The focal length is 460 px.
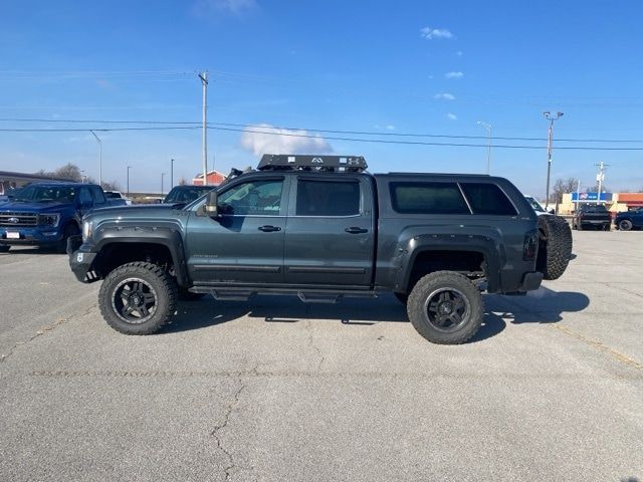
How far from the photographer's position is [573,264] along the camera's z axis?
12.2 m

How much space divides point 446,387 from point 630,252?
48.5 feet

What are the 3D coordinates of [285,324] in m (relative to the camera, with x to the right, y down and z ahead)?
(-0.46, 1.07, 5.92)

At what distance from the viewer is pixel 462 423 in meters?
3.46

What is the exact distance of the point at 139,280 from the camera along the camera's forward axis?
538cm

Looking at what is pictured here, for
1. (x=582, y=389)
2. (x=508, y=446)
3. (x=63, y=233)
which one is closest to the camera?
(x=508, y=446)

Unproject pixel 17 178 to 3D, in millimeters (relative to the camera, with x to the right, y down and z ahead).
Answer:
(-50024, -10335, 76312)

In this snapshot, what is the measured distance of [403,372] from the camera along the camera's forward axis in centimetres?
444

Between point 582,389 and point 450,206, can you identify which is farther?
point 450,206

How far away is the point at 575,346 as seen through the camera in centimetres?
532

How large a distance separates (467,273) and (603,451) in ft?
8.95

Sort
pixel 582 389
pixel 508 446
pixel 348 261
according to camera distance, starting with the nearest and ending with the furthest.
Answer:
pixel 508 446 < pixel 582 389 < pixel 348 261

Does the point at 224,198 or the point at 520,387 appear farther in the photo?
the point at 224,198

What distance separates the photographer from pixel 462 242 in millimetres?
5242

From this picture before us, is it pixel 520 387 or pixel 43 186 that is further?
pixel 43 186

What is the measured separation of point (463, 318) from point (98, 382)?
12.5 feet

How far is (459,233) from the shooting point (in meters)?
5.27

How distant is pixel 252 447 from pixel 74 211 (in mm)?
11585

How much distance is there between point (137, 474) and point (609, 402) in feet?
12.0

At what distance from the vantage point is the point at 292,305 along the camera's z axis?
6.94m

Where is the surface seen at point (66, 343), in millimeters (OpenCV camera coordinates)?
(-2736, 1106, 4980)

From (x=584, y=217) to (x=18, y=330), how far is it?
1218 inches

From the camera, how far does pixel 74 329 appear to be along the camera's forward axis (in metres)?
5.50
